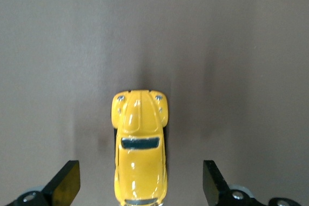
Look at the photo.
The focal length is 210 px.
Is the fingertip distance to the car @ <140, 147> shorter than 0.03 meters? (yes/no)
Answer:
Yes
